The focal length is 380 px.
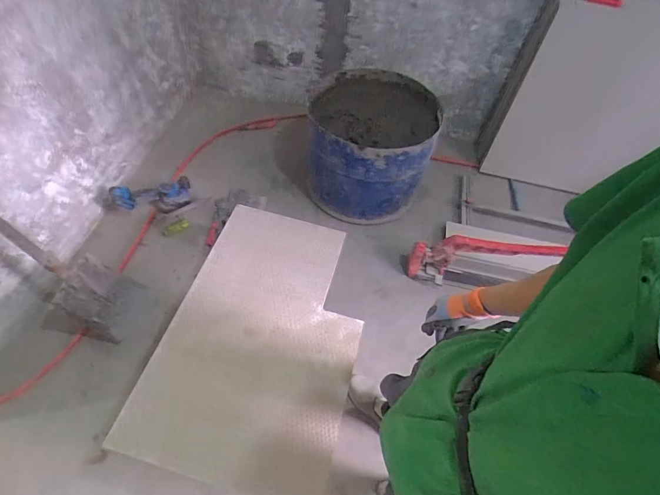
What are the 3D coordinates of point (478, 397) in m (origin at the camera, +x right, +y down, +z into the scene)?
(0.154, 0.156, 0.394)

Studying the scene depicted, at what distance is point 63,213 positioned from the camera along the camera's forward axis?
1433 mm

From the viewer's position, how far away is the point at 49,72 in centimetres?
121.0

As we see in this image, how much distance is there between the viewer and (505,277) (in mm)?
1425

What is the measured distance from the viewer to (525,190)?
1.78 meters

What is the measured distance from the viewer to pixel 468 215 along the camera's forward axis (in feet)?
5.25

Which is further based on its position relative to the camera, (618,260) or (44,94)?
(44,94)

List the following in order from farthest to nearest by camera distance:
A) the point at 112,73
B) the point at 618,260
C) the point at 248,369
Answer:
the point at 112,73
the point at 248,369
the point at 618,260

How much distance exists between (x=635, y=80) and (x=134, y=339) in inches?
86.32

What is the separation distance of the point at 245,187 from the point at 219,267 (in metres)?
0.87

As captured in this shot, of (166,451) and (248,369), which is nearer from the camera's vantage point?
(166,451)

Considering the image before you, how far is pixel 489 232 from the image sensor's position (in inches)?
61.77

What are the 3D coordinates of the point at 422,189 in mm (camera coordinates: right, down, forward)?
(425, -271, 1755)

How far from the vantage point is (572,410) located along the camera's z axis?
0.23 meters

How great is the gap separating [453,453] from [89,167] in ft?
5.30

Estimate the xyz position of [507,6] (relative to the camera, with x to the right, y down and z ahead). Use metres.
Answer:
(0.605, -0.821, 1.291)

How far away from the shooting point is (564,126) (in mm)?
1689

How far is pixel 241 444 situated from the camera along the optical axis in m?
0.91

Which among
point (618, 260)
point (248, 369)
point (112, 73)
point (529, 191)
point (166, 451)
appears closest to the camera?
point (618, 260)

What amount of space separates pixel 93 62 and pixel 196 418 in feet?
4.27

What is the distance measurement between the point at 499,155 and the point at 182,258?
1516 mm

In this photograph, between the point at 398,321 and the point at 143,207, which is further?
the point at 143,207

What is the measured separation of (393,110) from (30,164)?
1.32 m
